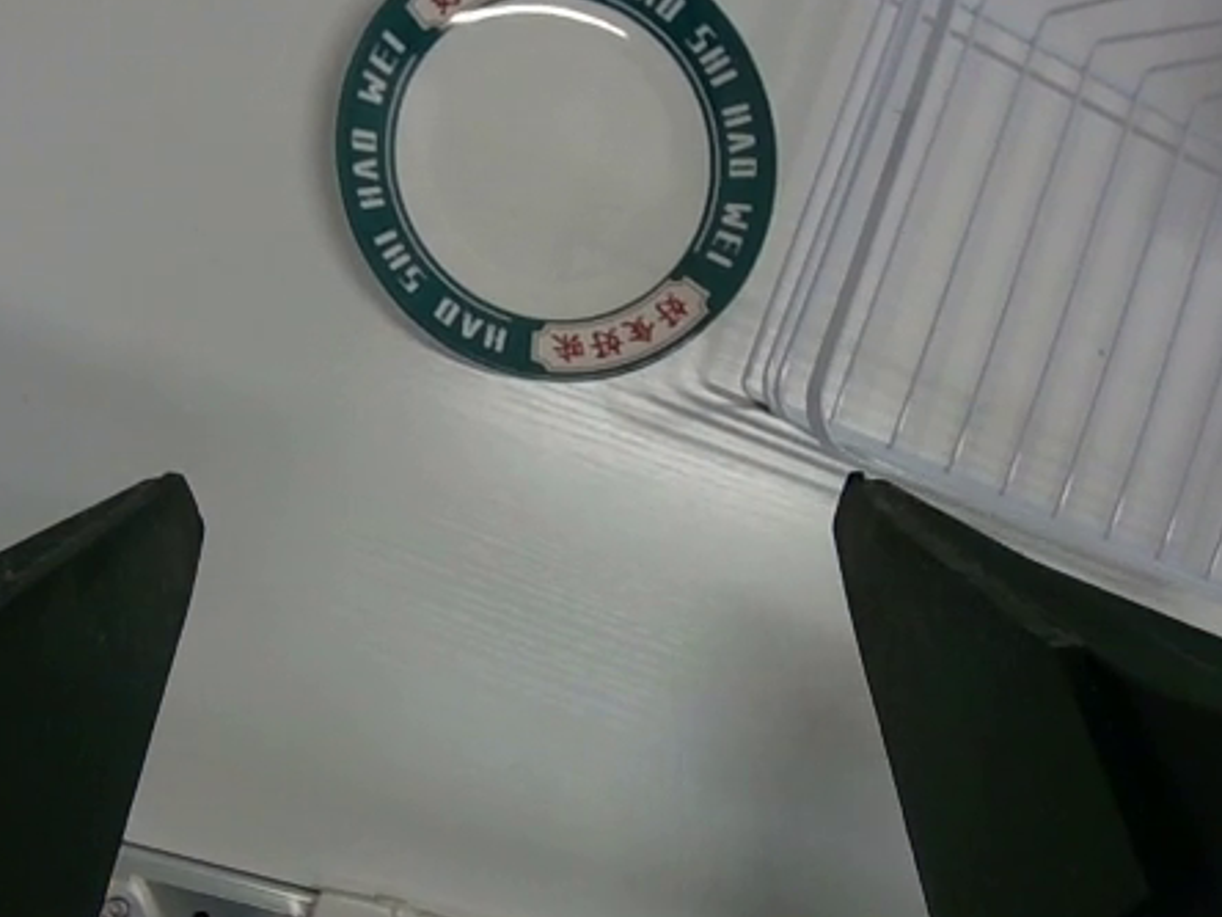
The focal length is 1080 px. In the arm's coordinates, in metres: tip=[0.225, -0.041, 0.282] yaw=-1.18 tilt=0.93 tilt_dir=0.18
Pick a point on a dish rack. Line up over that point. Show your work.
Dish rack: at (1066, 309)
Spot straight below the gripper: (338, 435)
Error right in the image ≈ 0.334 m
Error up in the image ≈ 0.054 m
Image right, in the arm's axes = (cos(yaw), sin(yaw)) = (cos(-1.18), sin(-1.18)) = (0.381, -0.925)
Image up, in the arm's axes = (-sin(yaw), cos(yaw)) = (0.925, 0.381)
Move = error right × image right + error up × image up = 0.334 × (0.381, -0.925) + 0.054 × (0.925, 0.381) = (0.177, -0.288) m
Target = tip + move = (0.225, -0.041) + (0.177, -0.288) = (0.402, -0.329) m
Length of the move = √(0.177² + (-0.288)²) = 0.338 m
Lined up before moving (within 0.02 m)? 0.338 ≥ 0.02, so no
